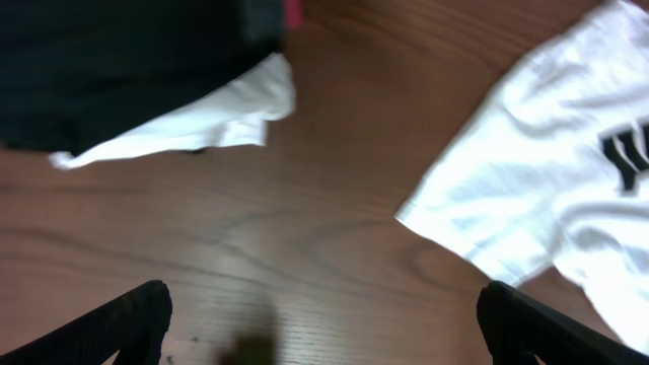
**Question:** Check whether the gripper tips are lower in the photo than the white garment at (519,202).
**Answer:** Yes.

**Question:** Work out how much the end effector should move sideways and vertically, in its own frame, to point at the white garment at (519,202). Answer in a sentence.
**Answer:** The in-plane displacement from the gripper axis to the white garment at (519,202) amounts to 22.5 centimetres to the right and 11.6 centimetres down.

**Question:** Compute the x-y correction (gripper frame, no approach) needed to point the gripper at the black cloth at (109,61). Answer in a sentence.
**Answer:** Slide 13.5 centimetres to the left and 5.1 centimetres up.

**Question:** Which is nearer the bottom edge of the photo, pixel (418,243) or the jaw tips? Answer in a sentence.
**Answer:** The jaw tips are nearer the bottom of the photo than pixel (418,243).

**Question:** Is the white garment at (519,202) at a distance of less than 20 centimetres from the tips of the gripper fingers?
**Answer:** No

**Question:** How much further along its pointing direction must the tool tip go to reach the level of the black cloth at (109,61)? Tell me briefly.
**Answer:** Approximately 14.4 centimetres.

